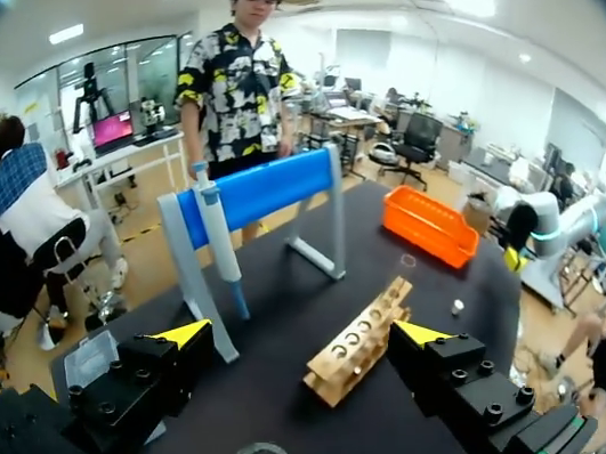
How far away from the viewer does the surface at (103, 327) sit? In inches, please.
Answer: 13.3 inches
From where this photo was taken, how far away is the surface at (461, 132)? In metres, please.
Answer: 2.911 metres
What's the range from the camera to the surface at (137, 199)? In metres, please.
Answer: 2.143 metres
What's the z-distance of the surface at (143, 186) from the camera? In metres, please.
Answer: 2.369 metres
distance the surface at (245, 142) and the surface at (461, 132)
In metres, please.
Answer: 3.531 metres
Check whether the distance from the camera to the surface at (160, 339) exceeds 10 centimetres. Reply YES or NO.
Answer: NO
